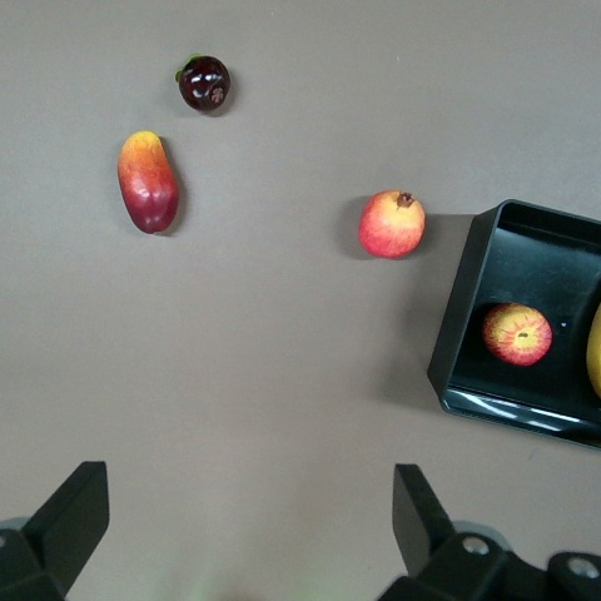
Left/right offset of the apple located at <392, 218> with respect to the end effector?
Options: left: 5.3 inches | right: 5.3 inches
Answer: right: 5.3 inches
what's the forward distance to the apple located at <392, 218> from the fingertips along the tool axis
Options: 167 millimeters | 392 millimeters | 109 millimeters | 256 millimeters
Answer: 392 millimeters
